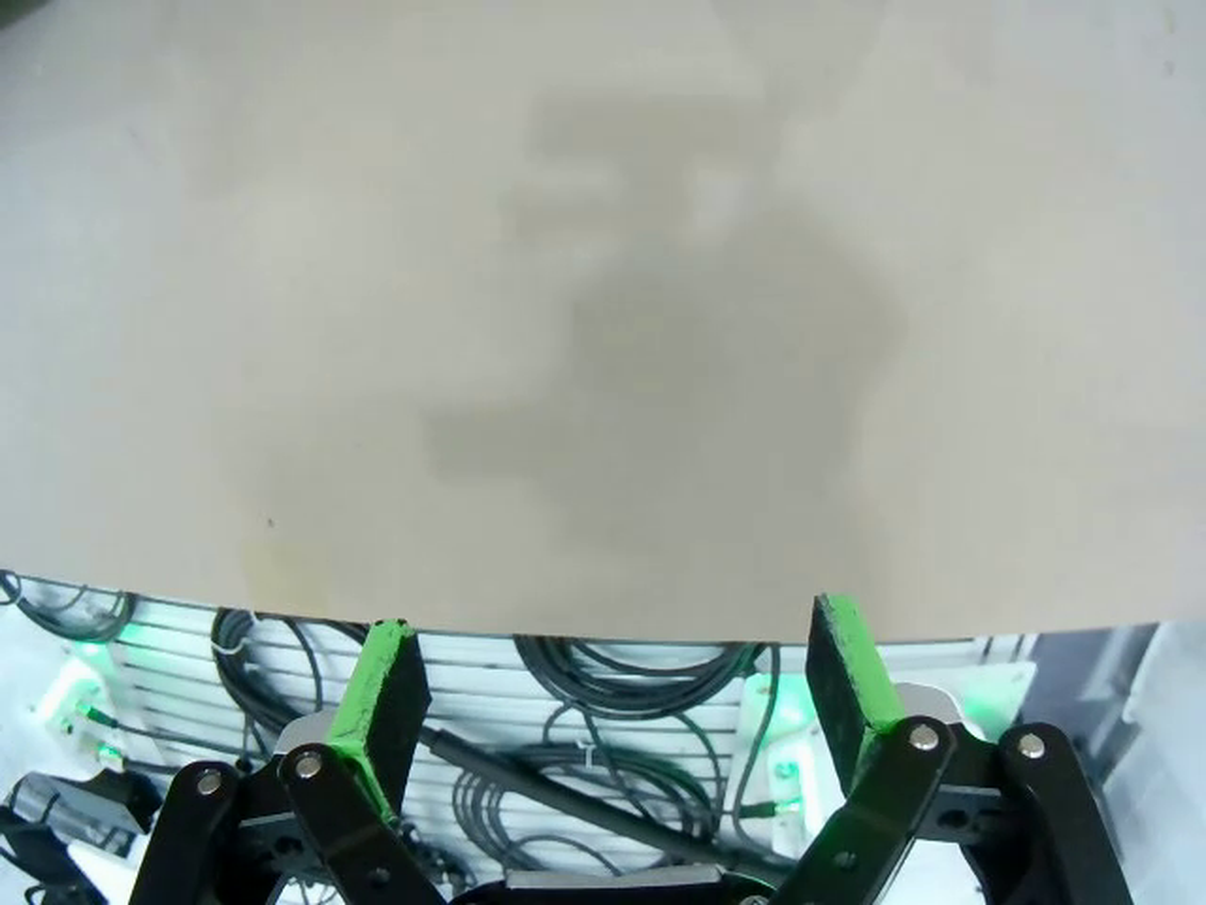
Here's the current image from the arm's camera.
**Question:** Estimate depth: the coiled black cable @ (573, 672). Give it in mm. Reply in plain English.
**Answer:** The range from the camera to the coiled black cable @ (573, 672) is 481 millimeters.

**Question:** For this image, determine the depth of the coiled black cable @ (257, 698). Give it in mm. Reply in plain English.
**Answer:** The distance from the camera to the coiled black cable @ (257, 698) comes out to 514 millimeters.

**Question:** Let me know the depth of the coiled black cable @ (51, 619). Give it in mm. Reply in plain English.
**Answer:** Looking through the camera, the coiled black cable @ (51, 619) is about 504 millimeters away.

